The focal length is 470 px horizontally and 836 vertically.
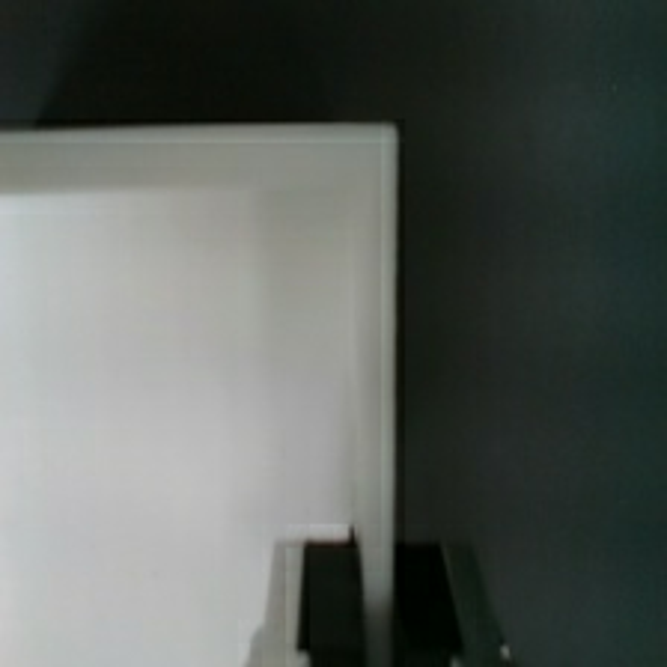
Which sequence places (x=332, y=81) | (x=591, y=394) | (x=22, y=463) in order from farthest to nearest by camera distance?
(x=591, y=394) → (x=332, y=81) → (x=22, y=463)

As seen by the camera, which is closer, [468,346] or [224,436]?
[224,436]

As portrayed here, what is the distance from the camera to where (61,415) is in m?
0.138

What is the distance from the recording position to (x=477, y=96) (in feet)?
0.592

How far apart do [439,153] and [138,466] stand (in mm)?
123

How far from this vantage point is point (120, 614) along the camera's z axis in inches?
5.74

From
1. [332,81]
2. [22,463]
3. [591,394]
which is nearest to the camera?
[22,463]

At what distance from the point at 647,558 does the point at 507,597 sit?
6.5 cm

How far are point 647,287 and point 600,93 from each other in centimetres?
5.1

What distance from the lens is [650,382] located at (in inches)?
7.91

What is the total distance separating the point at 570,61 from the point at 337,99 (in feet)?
0.294

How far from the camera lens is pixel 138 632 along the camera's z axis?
0.147 metres

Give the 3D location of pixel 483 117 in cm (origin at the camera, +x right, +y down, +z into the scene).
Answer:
(5.6, -4.6, 18.2)

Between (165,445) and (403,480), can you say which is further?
(403,480)

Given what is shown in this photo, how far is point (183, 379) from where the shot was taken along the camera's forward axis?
0.139 meters

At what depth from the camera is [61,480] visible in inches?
5.53

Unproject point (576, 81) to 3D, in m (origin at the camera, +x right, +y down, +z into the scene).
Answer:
(0.092, -0.054, 0.182)

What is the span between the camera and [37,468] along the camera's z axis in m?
0.140

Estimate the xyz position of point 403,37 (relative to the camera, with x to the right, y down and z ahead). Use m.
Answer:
(0.024, -0.061, 0.176)

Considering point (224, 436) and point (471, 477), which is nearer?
point (224, 436)

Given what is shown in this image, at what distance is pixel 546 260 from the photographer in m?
0.191

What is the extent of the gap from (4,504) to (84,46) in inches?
3.59

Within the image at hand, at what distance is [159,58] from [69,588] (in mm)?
104
